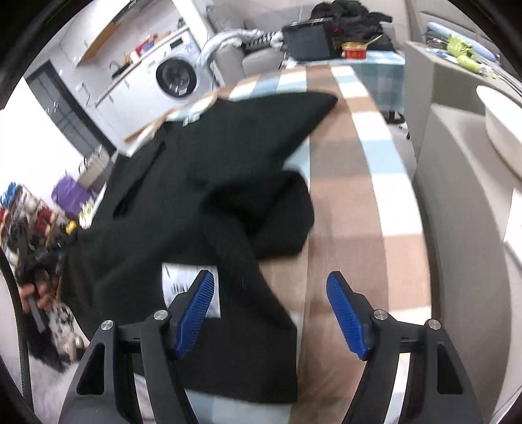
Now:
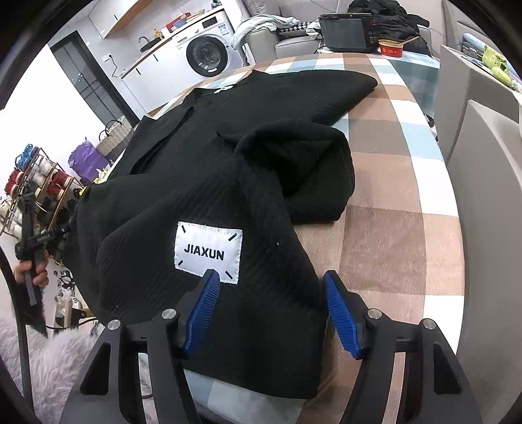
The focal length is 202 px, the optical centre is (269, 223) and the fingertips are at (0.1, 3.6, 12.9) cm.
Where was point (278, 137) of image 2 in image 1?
[236, 182]
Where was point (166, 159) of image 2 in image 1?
[144, 201]
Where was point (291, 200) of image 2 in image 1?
[255, 238]
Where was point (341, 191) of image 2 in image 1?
[301, 225]
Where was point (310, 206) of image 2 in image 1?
[272, 243]
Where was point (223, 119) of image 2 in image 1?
[192, 156]
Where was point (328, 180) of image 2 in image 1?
[288, 217]
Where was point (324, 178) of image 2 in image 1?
[284, 215]
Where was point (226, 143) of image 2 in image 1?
[196, 184]
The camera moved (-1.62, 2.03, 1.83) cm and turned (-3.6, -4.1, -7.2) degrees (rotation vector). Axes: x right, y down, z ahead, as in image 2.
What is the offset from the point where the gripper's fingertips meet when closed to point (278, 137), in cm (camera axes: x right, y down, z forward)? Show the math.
In image 1: (236, 182)
Lens distortion: too large to triangulate
Estimated depth ≈ 15.1 cm
Right of the camera ≈ 0.8 cm
Down from the camera ≈ -6.9 cm
Offset = (right, down, depth) − fingertips = (0.8, -6.9, 15.1) − (0.1, 3.6, 12.9) = (0.7, -10.5, 2.2) cm
Is that point where the fingertips would close? no
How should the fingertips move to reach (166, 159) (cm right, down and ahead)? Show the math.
In image 1: (144, 201)
Lens distortion: too large to triangulate
Estimated depth ≈ 28.1 cm
Right of the camera ≈ -16.5 cm
Down from the camera ≈ -10.2 cm
Offset = (right, down, depth) − fingertips = (-16.5, -10.2, 28.1) − (0.1, 3.6, 12.9) = (-16.6, -13.8, 15.2) cm
Is that point where the fingertips would close? no
